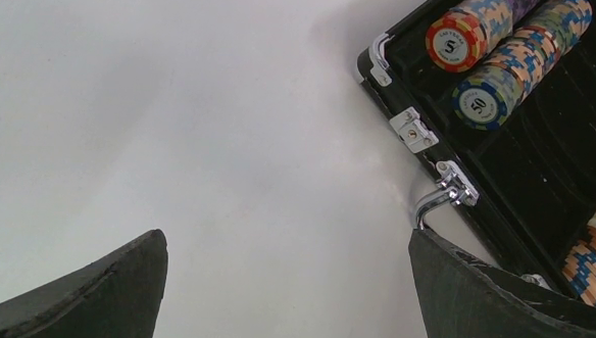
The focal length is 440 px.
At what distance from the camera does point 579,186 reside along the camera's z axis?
0.338 metres

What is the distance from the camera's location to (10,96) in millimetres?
221

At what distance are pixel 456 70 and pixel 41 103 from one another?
260 mm

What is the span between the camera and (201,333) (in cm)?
23.1

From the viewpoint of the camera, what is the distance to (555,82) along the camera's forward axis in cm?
35.8

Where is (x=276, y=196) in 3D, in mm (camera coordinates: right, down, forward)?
(-13, 17, 264)

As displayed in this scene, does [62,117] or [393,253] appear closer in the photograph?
[62,117]

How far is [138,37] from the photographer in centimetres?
25.4

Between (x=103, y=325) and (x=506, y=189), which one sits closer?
(x=103, y=325)

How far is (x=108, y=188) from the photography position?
229mm

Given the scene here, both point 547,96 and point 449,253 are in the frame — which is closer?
point 449,253

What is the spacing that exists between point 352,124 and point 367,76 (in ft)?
0.108

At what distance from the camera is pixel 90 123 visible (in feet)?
0.765

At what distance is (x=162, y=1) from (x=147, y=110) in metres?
0.070

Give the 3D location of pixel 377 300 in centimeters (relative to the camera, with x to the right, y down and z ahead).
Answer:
(5.0, 8.3, 27.4)

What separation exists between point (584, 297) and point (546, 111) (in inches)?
5.59

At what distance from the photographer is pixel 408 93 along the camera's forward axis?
26.9 centimetres
